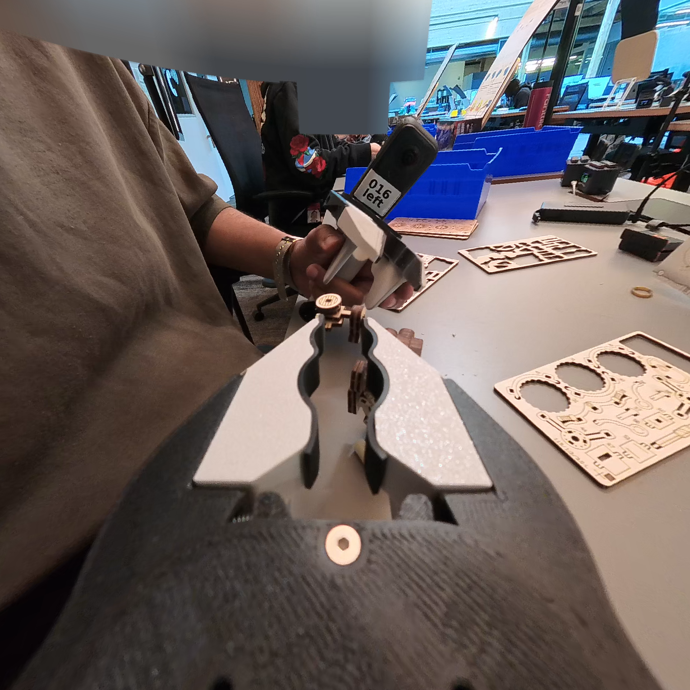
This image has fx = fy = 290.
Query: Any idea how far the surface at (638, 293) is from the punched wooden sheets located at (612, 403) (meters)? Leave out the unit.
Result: 0.201
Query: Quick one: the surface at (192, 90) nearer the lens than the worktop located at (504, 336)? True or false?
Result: false
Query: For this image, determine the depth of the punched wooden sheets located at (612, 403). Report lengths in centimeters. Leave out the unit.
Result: 21.3
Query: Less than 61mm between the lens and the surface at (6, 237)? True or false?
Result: false
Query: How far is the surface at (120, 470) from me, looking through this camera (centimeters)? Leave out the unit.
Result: 16.8
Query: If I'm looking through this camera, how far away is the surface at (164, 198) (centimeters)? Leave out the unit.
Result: 26.8
